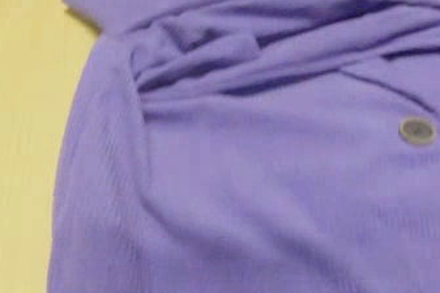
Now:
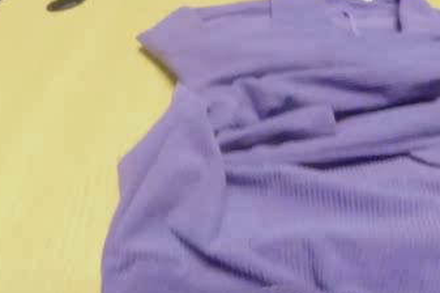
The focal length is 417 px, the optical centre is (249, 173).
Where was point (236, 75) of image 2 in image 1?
[155, 16]
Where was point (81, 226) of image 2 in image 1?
[16, 181]
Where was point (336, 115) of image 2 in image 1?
[258, 41]
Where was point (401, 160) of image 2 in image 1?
[330, 76]
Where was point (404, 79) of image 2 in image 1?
out of view
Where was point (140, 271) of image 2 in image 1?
[72, 211]
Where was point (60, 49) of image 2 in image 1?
out of view
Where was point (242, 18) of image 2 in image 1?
out of view
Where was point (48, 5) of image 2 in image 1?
out of view
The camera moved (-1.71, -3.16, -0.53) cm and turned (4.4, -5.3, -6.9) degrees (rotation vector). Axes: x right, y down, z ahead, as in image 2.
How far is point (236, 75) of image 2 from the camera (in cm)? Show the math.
Same point in image 1: (155, 16)
Lens distortion: too large to triangulate
Depth ~ 29.5 cm
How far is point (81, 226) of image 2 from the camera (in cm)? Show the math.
Same point in image 1: (16, 181)
Lens distortion: too large to triangulate
Depth ~ 25.3 cm
